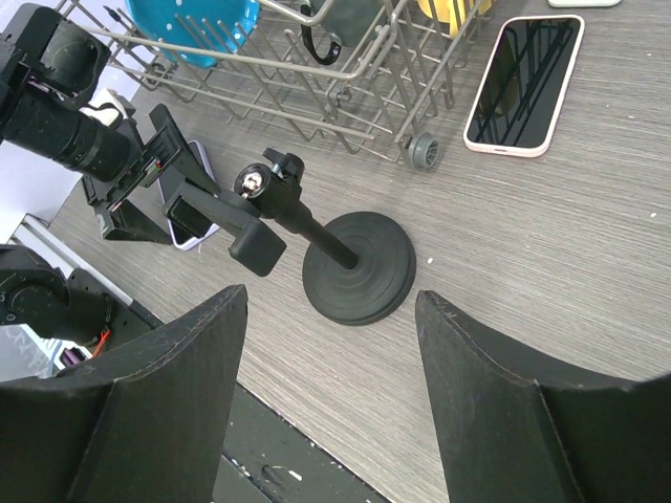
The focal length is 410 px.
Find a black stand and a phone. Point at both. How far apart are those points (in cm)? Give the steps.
Black stand: pixel (360, 266), depth ≈ 37.6 cm
Phone: pixel (516, 109), depth ≈ 37.6 cm
Offset across the image ≈ 20.5 cm
Depth offset = 37.6 − 37.6 = 0.0 cm
Total distance = √(offset across the image² + depth offset²) = √(20.5² + 0.0²) = 20.5 cm
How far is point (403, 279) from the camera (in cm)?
35.9
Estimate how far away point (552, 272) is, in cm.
32.6
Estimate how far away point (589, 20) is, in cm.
38.7
